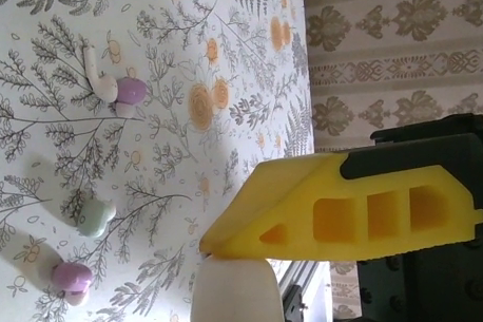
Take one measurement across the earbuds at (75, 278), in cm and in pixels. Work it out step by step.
Physical span ≈ 1.7 cm
Edge pixels: (62, 290), (88, 268)
Apparent span = √((88 - 62)² + (290 - 268)²) = 34 px
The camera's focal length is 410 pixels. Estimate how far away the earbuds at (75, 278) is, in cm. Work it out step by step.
Distance from the camera = focal length · physical span / apparent span = 410 · 1.7 / 34 = 20.5 cm
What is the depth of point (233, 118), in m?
0.41
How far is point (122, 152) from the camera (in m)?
0.26
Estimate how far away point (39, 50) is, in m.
0.20
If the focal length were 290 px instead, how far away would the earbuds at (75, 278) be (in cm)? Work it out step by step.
Distance from the camera = focal length · physical span / apparent span = 290 · 1.7 / 34 = 14.5 cm
